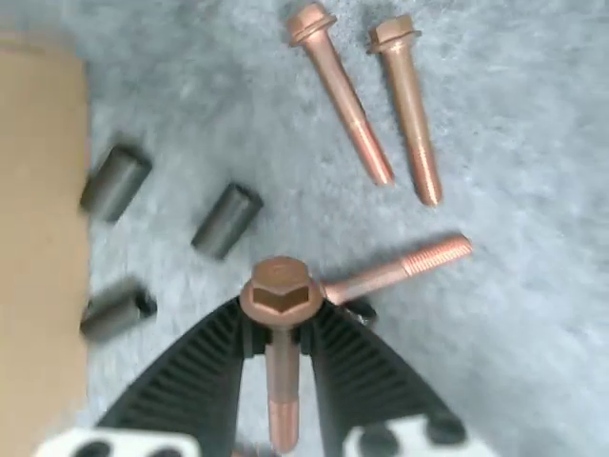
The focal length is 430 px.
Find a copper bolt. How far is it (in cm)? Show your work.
Position in the image: (392, 38)
Edges: (391, 19), (413, 177)
Size in pixels = √((413 − 391)² + (177 − 19)²) = 160 px
True size ≈ 6.3 cm
Depth = focal length × true size / size in pixels = 430 × 6.3 / 160 = 16.9 cm
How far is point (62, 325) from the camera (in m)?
0.199
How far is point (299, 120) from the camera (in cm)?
18.5
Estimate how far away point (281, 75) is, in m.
0.180
